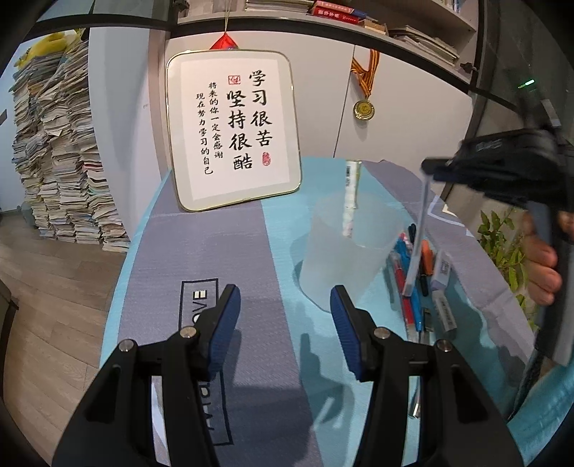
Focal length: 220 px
### is the camera less than 71 mm away from the point at (382, 410)
yes

### Checking: how far is the point at (440, 132) from my camera right now? Use mm.
Measured from the camera, the point at (440, 132) is 591 mm away.

### How far do you reckon the point at (339, 314) is from the point at (143, 341)? Use mm.
Measured in 3D, the distance from the point at (339, 314) to the point at (143, 341) is 173 mm.

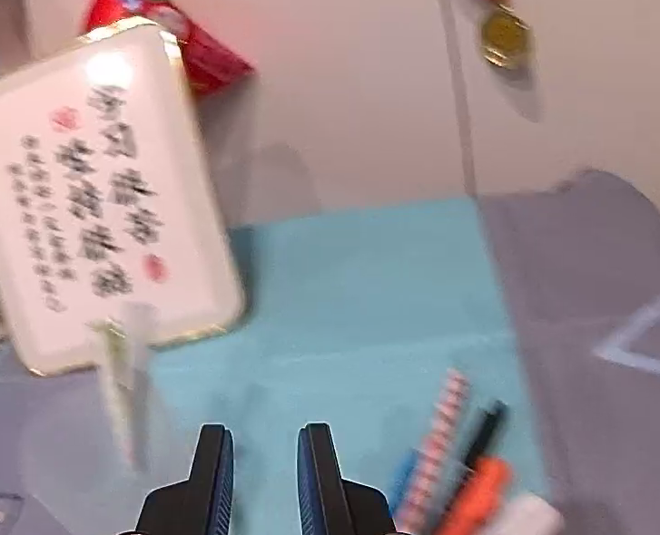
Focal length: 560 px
### is the camera less than 260 mm away from the point at (127, 55)
no

### Checking: how far is the point at (458, 478) from my camera right now? Use mm.
Measured from the camera, the point at (458, 478) is 263 mm away.

### How far do you reckon the point at (472, 467) is from the point at (127, 55)? Use mm.
Measured in 3D, the distance from the point at (472, 467) to the point at (127, 55) is 354 mm.

